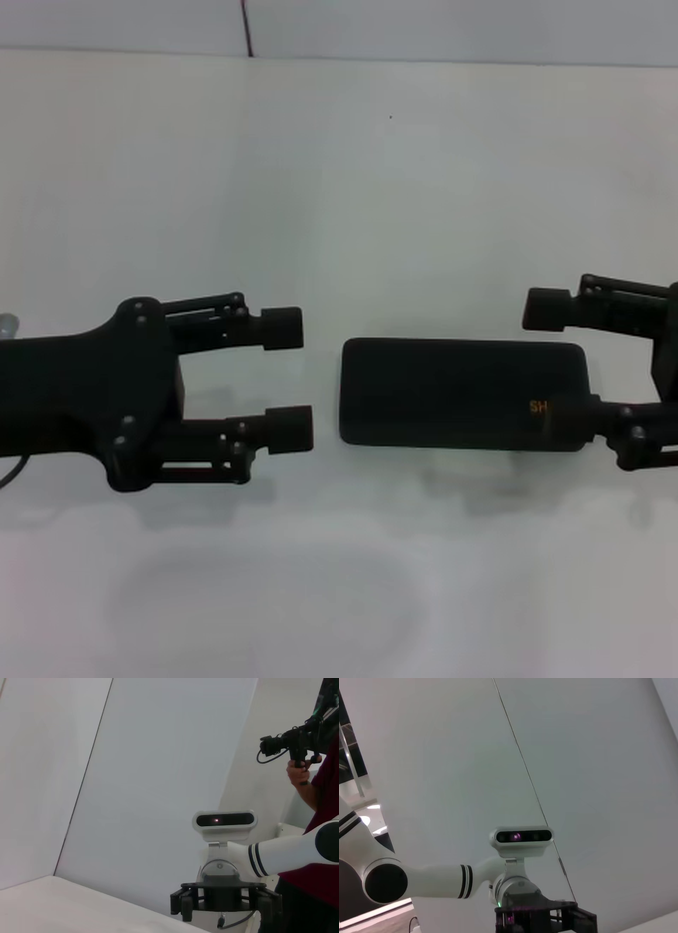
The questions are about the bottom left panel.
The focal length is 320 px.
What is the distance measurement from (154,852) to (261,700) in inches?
53.00

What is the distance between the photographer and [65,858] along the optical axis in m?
0.929

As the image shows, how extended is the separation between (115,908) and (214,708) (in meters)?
0.587

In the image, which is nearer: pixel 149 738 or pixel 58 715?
pixel 58 715

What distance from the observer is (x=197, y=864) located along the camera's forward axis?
896 millimetres

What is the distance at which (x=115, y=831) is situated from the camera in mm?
919

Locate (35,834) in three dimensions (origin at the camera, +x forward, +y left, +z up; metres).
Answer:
(0.775, 0.310, -0.067)

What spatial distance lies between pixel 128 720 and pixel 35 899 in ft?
1.718

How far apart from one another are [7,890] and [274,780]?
158.4 cm

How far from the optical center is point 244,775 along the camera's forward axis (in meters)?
1.929

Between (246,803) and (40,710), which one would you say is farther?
(246,803)

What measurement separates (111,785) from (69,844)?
20.7 centimetres

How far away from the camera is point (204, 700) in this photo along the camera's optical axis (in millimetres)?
896

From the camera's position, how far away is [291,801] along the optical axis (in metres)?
2.100

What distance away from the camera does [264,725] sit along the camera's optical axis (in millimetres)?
1874

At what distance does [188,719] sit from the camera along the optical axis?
901mm

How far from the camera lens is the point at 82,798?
93.1cm

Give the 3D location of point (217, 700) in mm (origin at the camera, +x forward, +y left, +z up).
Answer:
(892, -143, 290)

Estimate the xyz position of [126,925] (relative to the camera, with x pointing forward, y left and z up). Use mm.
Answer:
(719, 86, -262)

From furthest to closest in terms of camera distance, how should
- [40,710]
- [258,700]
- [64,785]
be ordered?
[258,700] → [64,785] → [40,710]

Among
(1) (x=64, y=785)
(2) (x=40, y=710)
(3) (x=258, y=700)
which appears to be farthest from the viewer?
(3) (x=258, y=700)

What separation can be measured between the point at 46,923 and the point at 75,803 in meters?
0.391

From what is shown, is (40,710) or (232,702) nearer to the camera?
(40,710)
